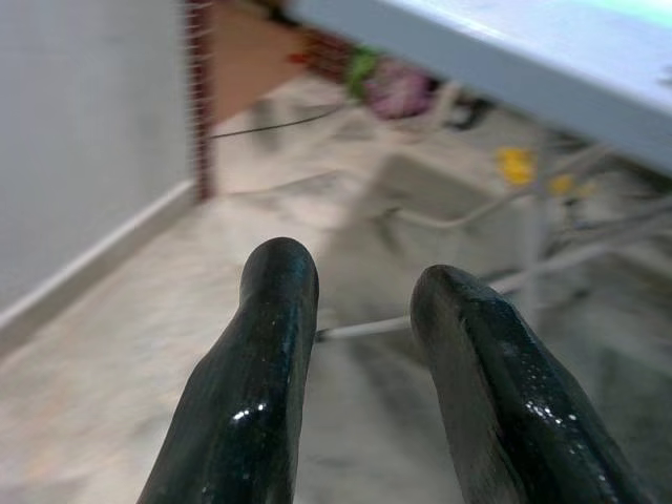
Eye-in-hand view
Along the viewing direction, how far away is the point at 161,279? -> 0.94 m
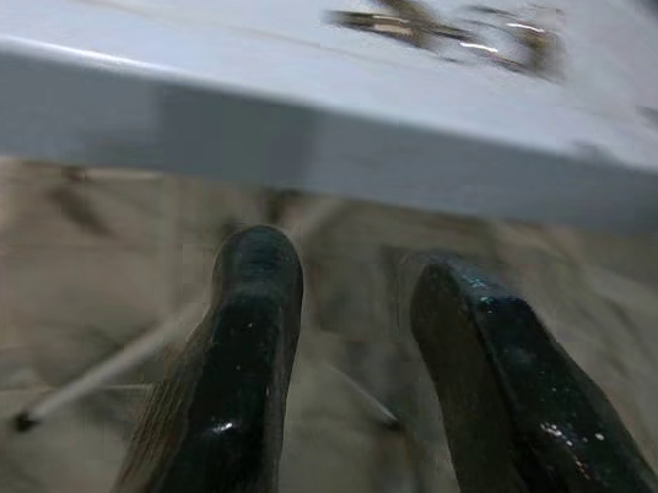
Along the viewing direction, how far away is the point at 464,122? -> 0.17 m
